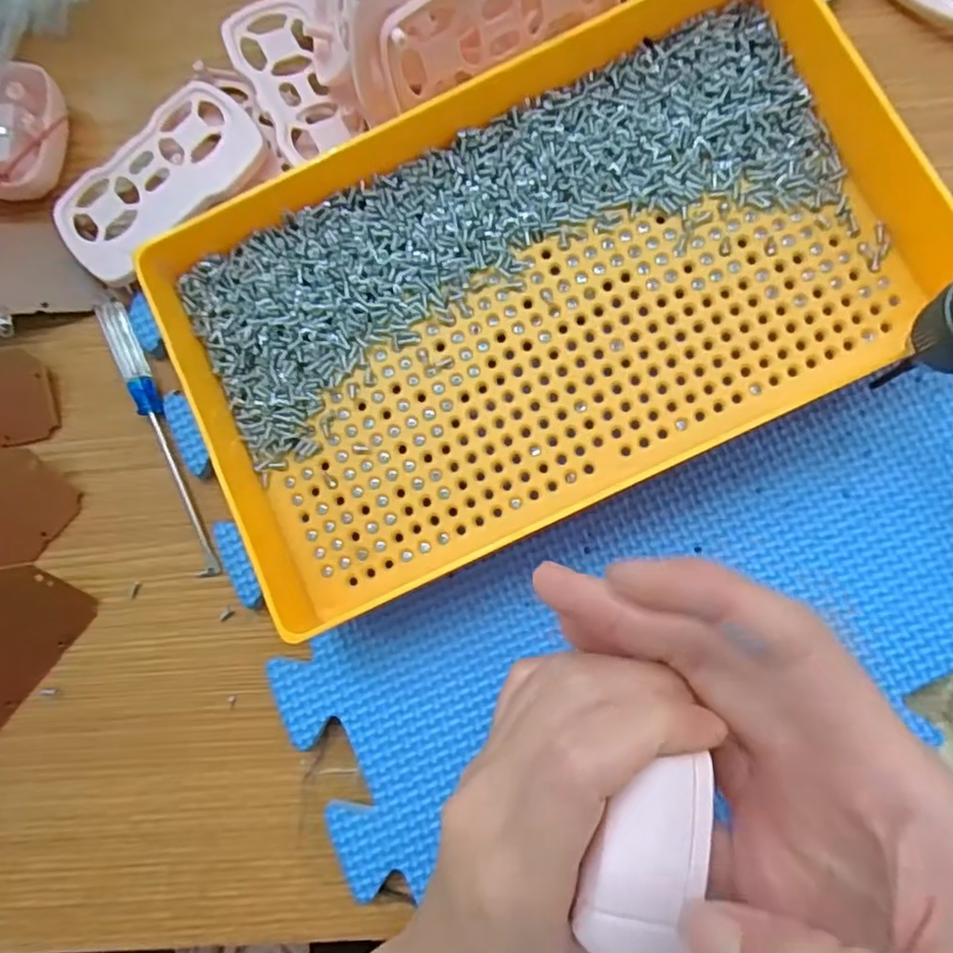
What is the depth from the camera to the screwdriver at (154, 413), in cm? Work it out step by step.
Edges: (106, 300), (219, 574)
True size across the view ≈ 11.7 cm
Size in pixels = sqrt((219 - 106)^2 + (574 - 300)^2) = 296 px
Focal length ≈ 670 px
Distance = focal length * true size / size in pixels = 670 * 11.7 / 296 = 26.5 cm
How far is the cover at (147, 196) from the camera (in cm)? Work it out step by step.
Edges: (74, 257), (243, 108)
True size across the view ≈ 9.1 cm
Size in pixels = sqrt((243 - 74)^2 + (257 - 108)^2) = 225 px
Distance = focal length * true size / size in pixels = 670 * 9.1 / 225 = 27.1 cm
